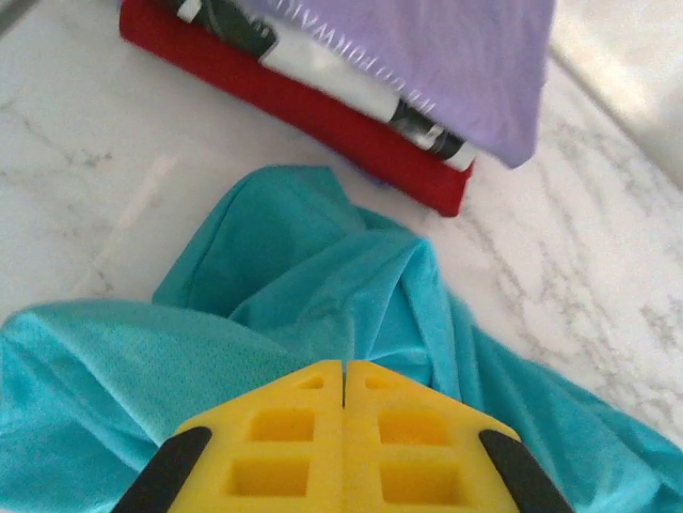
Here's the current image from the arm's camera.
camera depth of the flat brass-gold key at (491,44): no flat brass-gold key visible
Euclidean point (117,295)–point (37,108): 11.3 cm
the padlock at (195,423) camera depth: not in the image
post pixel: can't see any post
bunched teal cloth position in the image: (320,278)
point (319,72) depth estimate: 23.5 cm
